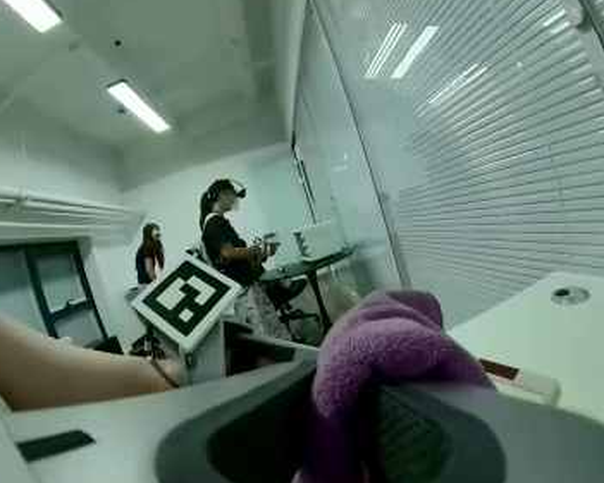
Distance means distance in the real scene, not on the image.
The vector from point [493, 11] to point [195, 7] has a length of 302 cm.
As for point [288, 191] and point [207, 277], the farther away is point [288, 191].
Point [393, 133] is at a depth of 96 cm.
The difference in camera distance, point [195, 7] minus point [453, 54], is 157 cm.
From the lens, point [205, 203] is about 216 cm away.
